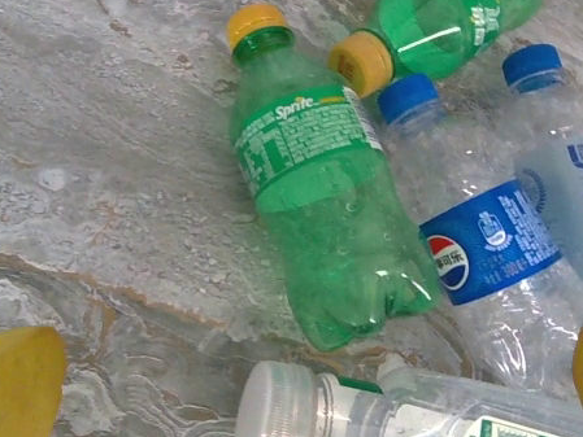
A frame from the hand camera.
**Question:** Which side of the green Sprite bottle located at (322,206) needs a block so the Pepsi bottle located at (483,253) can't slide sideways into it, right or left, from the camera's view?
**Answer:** Right.

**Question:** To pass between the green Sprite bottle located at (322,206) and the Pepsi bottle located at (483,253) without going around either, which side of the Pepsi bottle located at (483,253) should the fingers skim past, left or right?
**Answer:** Left.

